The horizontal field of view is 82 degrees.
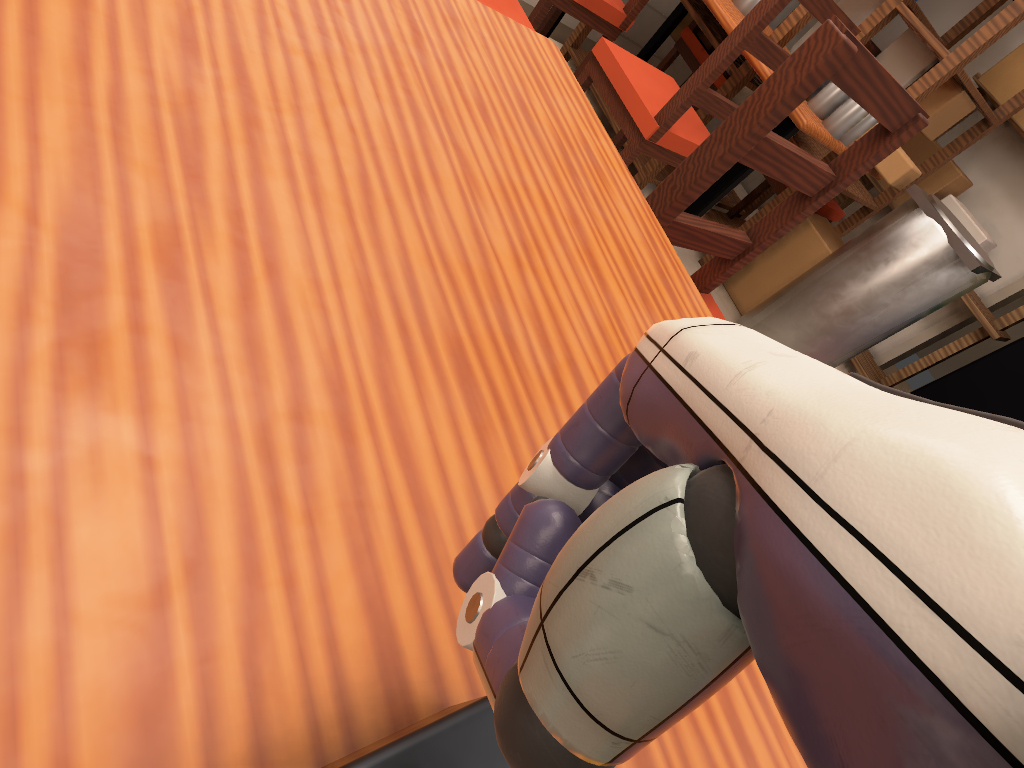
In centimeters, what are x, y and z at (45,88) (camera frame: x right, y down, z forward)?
(-22.4, -14.2, 28.3)

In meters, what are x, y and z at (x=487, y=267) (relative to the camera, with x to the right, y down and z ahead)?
(-0.017, -0.083, 0.420)

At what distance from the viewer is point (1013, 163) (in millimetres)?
2854

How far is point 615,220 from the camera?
58.8cm

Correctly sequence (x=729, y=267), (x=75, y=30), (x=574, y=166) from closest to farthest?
(x=75, y=30), (x=574, y=166), (x=729, y=267)

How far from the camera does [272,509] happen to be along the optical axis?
0.243 m

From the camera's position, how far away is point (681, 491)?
82 millimetres

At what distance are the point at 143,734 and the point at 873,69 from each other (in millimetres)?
1036

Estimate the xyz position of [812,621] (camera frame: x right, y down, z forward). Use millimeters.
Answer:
(30, 23, 58)

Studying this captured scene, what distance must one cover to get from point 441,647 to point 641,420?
0.187m

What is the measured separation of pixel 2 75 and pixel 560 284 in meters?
0.341

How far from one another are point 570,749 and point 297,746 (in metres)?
0.161

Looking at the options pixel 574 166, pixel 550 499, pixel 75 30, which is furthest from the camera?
pixel 574 166

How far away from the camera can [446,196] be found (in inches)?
17.14

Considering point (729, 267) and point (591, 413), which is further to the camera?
point (729, 267)

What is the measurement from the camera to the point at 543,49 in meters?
0.723

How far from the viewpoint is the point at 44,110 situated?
277 mm

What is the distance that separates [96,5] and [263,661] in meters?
0.363

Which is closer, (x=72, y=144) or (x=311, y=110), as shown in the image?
(x=72, y=144)

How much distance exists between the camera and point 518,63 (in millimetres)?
652

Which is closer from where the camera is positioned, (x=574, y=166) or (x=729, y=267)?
(x=574, y=166)

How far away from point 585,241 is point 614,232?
0.195 ft

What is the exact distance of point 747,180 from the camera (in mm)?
3838
